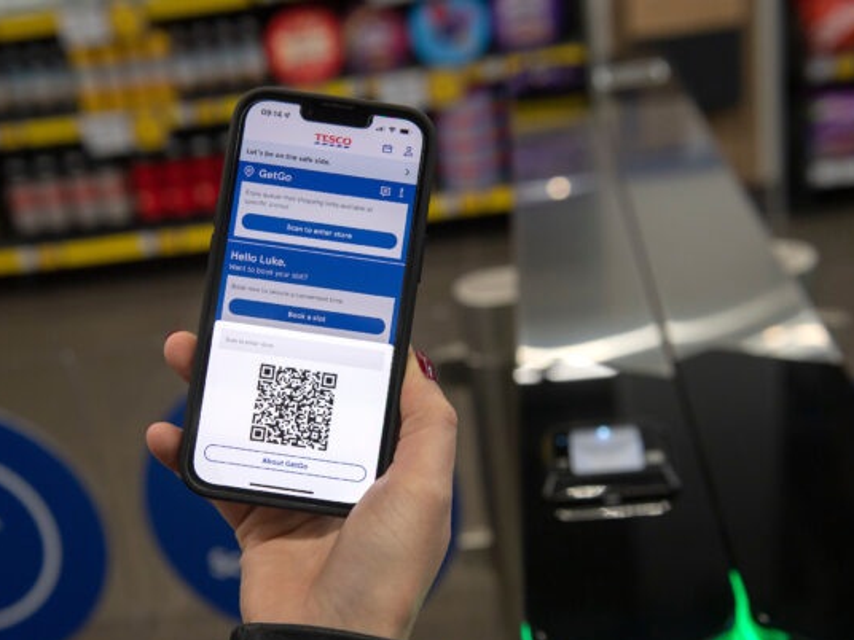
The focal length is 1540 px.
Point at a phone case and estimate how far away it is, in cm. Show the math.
Location: (215, 282)
Endpoints: (257, 502), (352, 101)
Span in pixels = √((352 − 257)² + (502 − 101)²) = 412 px
Physical span ≈ 14.9 cm
Distance = focal length × physical span ÷ span in pixels = 1540 × 14.9 ÷ 412 = 55.7 cm
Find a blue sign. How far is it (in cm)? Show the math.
Location: (206, 535)
Endpoints: (148, 519), (438, 577)
Span in pixels = √((438 − 148)² + (577 − 519)²) = 296 px
Physical span ≈ 23.1 cm
Distance = focal length × physical span ÷ span in pixels = 1540 × 23.1 ÷ 296 = 120.2 cm
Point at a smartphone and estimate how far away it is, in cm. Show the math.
Location: (306, 301)
Endpoints: (274, 505), (341, 101)
Span in pixels = √((341 − 274)² + (505 − 101)²) = 410 px
Physical span ≈ 14.8 cm
Distance = focal length × physical span ÷ span in pixels = 1540 × 14.8 ÷ 410 = 55.6 cm
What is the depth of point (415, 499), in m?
0.533
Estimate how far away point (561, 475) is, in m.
0.678
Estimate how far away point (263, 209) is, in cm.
55.8
